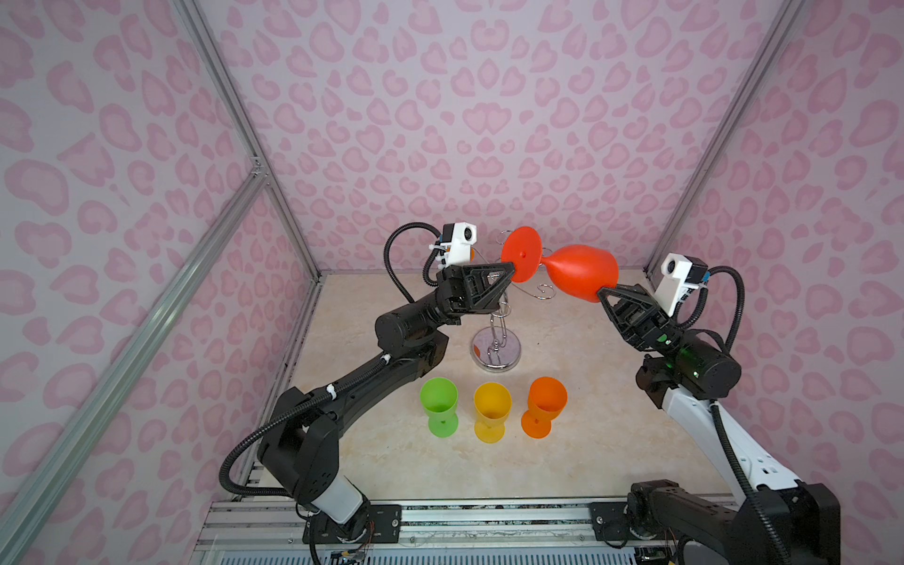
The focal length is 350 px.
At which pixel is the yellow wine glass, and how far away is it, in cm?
(493, 402), 81.3 cm
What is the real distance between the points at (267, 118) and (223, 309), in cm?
47.9
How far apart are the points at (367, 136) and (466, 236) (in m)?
0.556
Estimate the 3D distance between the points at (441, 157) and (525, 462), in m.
0.809
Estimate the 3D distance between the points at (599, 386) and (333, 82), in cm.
100.8
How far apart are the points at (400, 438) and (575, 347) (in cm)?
55.0
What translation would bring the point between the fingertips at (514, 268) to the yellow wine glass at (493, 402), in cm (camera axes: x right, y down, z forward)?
-0.3, 27.9, 33.0
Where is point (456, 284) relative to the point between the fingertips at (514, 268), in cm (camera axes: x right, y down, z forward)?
-8.1, 2.1, 2.4
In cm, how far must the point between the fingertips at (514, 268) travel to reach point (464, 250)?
9.2
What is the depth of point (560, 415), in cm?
78.5
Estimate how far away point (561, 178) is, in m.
1.008
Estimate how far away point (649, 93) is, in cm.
84.2
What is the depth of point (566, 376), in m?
0.974
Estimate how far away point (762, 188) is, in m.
0.813
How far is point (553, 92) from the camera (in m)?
0.846
